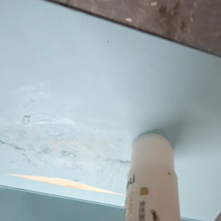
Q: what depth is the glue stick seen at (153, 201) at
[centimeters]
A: 9.7 cm
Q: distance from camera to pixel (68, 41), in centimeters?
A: 11.3 cm
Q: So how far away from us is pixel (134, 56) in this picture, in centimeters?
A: 11.2 cm
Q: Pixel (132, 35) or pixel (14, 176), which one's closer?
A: pixel (132, 35)
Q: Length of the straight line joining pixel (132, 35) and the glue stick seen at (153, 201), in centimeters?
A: 6.6 cm
